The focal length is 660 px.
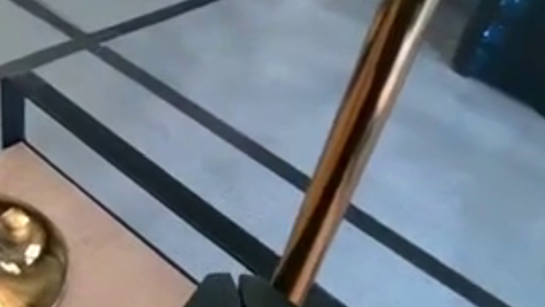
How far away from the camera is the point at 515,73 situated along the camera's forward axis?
2539 mm

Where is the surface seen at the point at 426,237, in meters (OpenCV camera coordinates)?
(0.407, 0.228, 1.827)

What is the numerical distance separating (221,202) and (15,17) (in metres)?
1.076

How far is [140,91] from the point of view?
6.666ft

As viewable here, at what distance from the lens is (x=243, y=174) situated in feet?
6.037

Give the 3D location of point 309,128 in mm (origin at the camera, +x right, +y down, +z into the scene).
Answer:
(109, -77, 2107)

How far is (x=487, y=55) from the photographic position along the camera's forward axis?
2581 millimetres

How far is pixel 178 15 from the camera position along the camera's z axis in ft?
8.167

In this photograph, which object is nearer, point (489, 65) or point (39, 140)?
point (39, 140)

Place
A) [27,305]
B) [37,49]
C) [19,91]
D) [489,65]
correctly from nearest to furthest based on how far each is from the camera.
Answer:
[27,305] < [19,91] < [37,49] < [489,65]

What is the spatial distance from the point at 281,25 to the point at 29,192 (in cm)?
245.2

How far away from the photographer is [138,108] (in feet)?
6.431

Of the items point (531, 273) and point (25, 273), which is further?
point (531, 273)

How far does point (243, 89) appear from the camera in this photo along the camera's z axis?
218.5 cm

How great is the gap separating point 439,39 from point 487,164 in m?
0.823

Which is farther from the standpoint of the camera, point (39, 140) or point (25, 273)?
point (39, 140)

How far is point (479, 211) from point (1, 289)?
1.919 metres

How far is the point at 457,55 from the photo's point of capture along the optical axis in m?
2.675

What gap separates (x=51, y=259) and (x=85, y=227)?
24 mm

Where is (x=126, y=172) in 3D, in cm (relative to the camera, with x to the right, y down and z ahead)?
(-4.7, 0.6, 20.7)

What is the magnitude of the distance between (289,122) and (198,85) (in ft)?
1.049

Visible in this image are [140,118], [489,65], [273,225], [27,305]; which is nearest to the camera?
[27,305]

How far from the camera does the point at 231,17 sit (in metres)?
2.574
